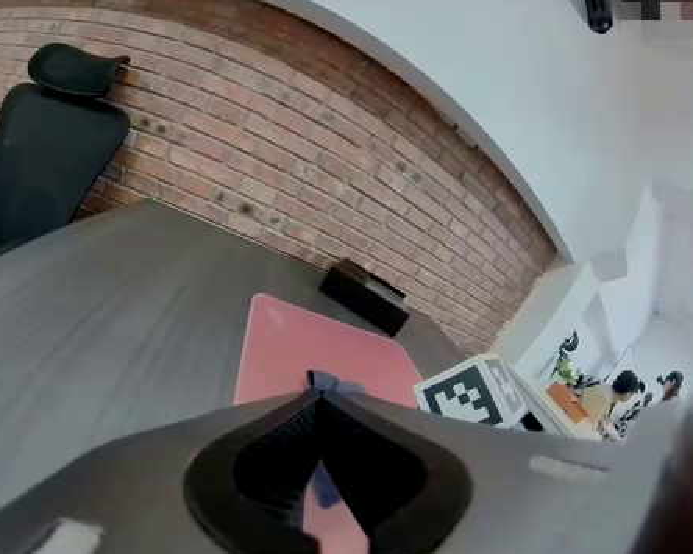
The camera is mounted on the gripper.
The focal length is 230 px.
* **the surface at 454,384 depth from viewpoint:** 7.1 in
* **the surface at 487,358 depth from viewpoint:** 7.6 in
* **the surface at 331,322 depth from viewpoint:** 20.5 in
